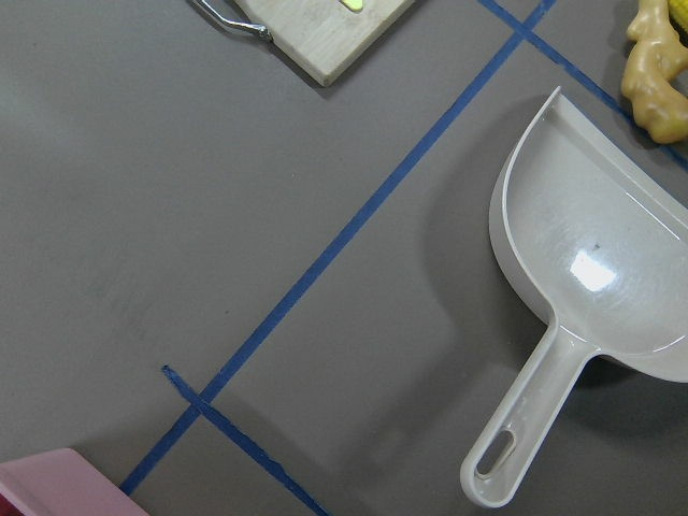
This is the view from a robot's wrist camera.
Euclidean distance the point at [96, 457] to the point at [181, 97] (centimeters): 27.0
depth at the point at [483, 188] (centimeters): 39.7
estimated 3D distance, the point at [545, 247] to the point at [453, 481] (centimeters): 19.0
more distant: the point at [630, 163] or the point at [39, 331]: point at [630, 163]
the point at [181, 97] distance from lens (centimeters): 38.8
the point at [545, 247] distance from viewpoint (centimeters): 39.3
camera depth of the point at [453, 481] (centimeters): 36.2
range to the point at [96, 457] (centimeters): 34.5
